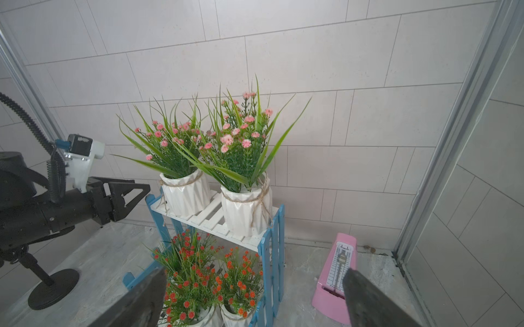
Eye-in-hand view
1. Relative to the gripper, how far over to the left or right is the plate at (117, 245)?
I can't tell, because I don't see any plate.
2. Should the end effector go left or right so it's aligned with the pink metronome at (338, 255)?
right
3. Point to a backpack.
This image doesn't seem to have a backpack in it.
